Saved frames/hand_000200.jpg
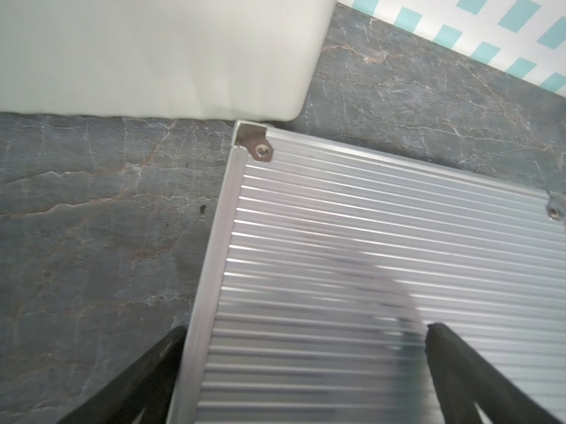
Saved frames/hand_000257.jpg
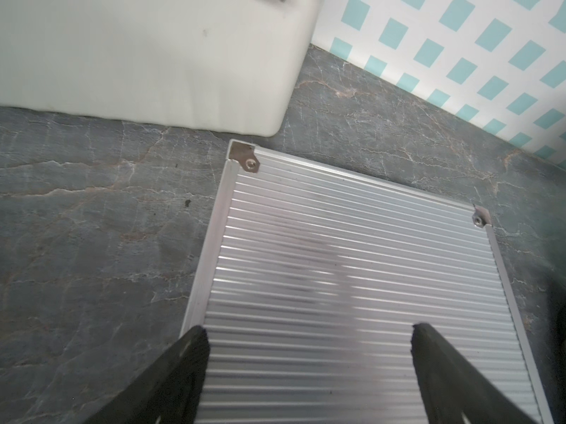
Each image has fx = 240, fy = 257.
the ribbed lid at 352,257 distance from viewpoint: 14.5 cm
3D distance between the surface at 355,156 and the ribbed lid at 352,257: 14.1 cm
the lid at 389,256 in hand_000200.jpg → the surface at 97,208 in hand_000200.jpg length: 17.2 cm
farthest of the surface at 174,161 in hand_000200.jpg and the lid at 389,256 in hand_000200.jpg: The surface at 174,161 in hand_000200.jpg
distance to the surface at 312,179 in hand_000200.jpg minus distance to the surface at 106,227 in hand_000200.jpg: -3.0 cm
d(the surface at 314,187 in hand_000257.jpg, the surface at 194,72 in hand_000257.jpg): 10.4 cm
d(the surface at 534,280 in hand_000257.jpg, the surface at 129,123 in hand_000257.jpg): 43.7 cm
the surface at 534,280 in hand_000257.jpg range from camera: 24.4 cm
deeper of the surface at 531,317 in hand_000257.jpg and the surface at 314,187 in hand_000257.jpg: The surface at 531,317 in hand_000257.jpg
